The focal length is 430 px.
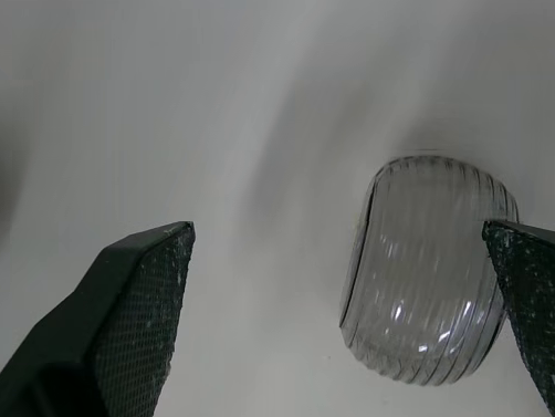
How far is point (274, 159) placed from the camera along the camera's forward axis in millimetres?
121

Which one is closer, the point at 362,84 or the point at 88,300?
the point at 88,300

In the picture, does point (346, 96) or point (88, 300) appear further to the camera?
point (346, 96)

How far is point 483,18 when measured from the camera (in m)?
0.102

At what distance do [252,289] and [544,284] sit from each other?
0.247 ft

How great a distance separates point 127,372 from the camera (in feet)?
0.216

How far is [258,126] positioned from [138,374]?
7.2 centimetres

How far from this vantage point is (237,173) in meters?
0.124

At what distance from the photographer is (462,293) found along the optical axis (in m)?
0.097

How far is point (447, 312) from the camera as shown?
0.096 meters

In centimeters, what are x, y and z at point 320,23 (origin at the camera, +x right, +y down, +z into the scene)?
(1.1, -4.8, 11.1)

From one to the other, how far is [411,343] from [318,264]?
0.034 m

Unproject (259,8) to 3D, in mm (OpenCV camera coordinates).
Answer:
(-5, -53, 113)

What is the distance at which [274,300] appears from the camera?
0.125 m

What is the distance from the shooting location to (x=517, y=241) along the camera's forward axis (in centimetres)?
8.3

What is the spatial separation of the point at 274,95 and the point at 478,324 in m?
0.078

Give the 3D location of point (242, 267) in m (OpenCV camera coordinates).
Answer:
(-0.010, 0.017, 0.126)

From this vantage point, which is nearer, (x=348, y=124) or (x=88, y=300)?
(x=88, y=300)

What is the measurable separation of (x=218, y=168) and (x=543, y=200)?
0.086 meters

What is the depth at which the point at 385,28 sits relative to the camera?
0.352 feet

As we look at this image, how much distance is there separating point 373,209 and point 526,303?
4.2 centimetres
